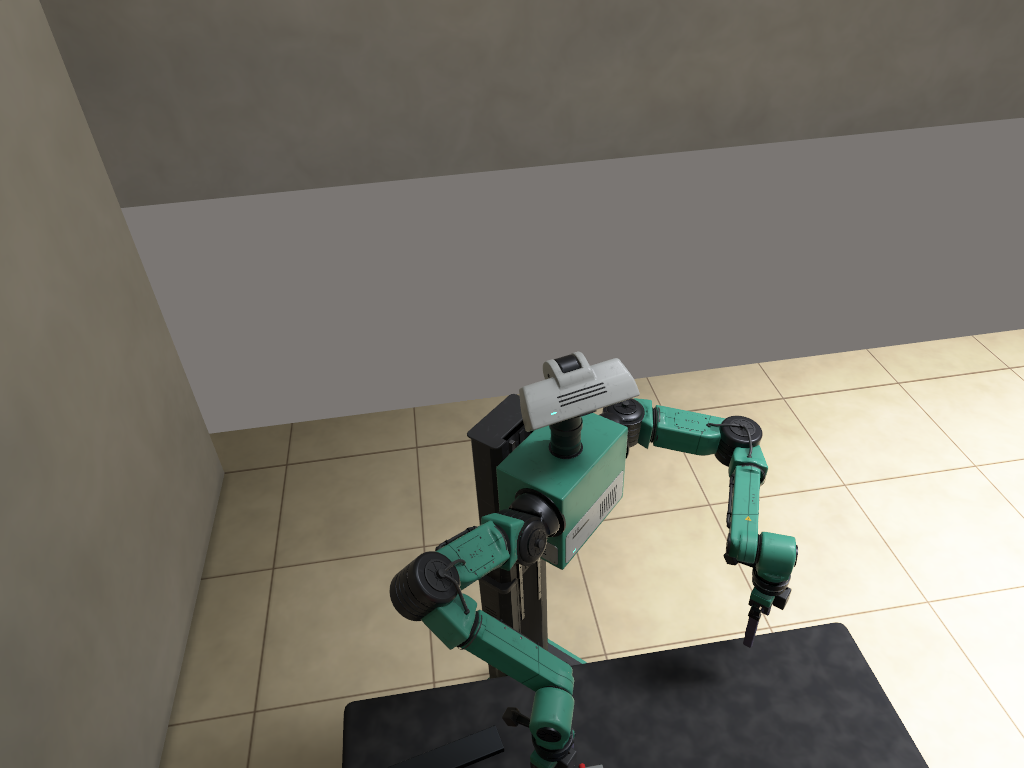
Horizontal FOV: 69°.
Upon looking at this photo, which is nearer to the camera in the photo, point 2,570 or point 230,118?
point 2,570

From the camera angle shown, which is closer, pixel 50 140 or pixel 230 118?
pixel 50 140

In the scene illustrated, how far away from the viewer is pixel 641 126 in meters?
6.062

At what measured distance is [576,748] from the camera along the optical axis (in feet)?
4.710

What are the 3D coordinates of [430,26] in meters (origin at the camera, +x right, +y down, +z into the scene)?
(-0.591, -2.591, 5.377)

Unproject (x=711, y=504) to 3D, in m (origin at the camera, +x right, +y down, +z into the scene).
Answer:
(0.837, 0.506, 3.114)

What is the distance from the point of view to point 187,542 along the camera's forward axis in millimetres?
2829

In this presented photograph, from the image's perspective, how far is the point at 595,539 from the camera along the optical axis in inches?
117.82

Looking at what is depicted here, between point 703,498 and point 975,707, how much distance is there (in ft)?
3.803

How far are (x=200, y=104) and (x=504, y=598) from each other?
5.022 meters

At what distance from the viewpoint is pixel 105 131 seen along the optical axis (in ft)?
17.962

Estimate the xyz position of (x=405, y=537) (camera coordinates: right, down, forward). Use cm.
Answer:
(-43.7, 63.0, 304.4)

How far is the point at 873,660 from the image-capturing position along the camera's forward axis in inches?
99.37

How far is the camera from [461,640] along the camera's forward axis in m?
1.171

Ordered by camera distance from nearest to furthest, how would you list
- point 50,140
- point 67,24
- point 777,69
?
point 50,140
point 67,24
point 777,69

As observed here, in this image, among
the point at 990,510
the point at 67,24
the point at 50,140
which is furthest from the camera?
the point at 67,24

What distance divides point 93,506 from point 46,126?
1.106m

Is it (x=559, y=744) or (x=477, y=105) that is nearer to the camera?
(x=559, y=744)

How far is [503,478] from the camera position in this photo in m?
1.460

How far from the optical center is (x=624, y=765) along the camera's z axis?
4.614ft

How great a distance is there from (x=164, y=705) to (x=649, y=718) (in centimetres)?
175.9

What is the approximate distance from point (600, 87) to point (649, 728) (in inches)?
209.23

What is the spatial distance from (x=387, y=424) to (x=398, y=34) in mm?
3257
